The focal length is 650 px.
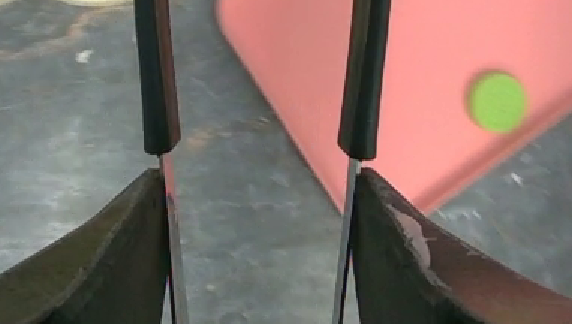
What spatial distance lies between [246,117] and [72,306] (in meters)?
0.389

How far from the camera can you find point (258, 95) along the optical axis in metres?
0.462

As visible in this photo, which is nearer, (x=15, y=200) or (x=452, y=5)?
(x=15, y=200)

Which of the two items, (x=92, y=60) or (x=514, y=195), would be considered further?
(x=514, y=195)

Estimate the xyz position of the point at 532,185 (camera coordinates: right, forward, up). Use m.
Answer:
(0.190, 0.510, -0.017)

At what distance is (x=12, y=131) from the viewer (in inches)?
17.03

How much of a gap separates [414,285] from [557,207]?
0.474 meters

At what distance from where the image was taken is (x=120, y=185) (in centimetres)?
45.0

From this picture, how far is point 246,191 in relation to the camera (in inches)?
18.41

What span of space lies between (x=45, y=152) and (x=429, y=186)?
276mm

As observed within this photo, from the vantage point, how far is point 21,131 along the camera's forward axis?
0.434 metres

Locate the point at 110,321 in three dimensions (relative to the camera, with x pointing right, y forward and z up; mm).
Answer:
(-24, 90, -22)

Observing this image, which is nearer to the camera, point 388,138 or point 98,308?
point 98,308

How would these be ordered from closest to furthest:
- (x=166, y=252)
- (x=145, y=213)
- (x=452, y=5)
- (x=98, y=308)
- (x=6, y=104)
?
1. (x=98, y=308)
2. (x=145, y=213)
3. (x=166, y=252)
4. (x=6, y=104)
5. (x=452, y=5)

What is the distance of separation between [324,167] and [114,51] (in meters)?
0.169

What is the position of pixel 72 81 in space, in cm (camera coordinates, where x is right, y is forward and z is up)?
(-14.7, 43.7, 5.5)

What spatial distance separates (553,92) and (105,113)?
1.105 feet

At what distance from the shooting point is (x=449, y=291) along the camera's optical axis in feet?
0.263

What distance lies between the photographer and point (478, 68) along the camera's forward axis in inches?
19.22

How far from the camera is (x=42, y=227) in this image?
0.443m

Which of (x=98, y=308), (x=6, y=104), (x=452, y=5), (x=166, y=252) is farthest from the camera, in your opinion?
(x=452, y=5)

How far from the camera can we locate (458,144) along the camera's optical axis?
0.492m
